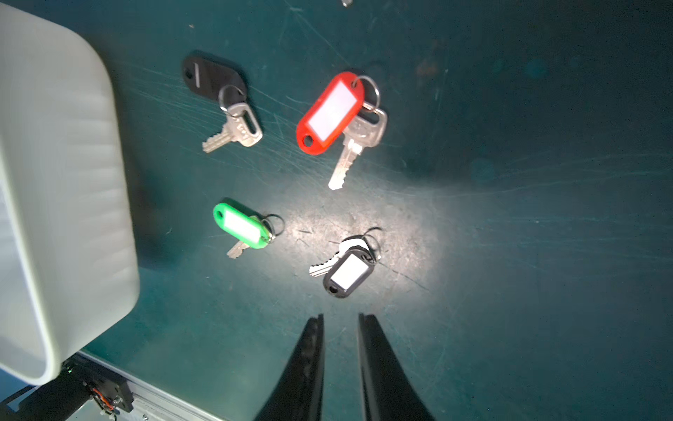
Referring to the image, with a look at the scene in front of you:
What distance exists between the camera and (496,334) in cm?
14.9

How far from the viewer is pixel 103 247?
0.17 meters

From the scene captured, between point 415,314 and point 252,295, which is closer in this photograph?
point 415,314

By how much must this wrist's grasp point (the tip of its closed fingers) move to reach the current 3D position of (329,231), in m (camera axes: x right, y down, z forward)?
(-0.009, -0.032, 0.068)

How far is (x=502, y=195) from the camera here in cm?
12.3

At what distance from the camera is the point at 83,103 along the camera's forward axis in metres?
0.15

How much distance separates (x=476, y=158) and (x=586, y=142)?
43 mm

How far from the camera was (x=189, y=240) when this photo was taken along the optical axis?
0.21 metres

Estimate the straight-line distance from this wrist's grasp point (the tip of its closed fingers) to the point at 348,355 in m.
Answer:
0.12

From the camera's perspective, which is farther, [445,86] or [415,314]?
[415,314]

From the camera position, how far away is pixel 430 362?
6.76 inches

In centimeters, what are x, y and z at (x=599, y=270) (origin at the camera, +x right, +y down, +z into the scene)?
(13.5, 3.3, 12.0)

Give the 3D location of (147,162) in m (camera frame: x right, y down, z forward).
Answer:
(-0.156, -0.030, 0.195)

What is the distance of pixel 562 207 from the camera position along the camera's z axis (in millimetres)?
116

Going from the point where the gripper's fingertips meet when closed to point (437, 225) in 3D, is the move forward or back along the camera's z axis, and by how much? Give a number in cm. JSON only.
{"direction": "forward", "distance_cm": 4.4}

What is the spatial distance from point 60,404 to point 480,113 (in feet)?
2.10

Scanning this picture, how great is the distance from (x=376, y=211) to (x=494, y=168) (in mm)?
65

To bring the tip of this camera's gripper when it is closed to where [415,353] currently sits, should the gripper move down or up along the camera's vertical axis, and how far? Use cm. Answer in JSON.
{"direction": "down", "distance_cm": 5.3}

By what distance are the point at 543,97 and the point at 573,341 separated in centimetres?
13.0

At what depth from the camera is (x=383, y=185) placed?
14.1 centimetres

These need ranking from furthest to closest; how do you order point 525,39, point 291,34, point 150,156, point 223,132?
1. point 150,156
2. point 223,132
3. point 291,34
4. point 525,39

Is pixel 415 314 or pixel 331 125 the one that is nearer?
pixel 331 125

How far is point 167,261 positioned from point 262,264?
0.11 meters

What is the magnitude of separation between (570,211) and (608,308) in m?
0.06

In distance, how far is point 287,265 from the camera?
18.4 centimetres

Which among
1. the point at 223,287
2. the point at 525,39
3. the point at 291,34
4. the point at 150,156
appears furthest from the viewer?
the point at 223,287

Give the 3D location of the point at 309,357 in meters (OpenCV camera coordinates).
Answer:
(-0.008, 0.044, 0.072)
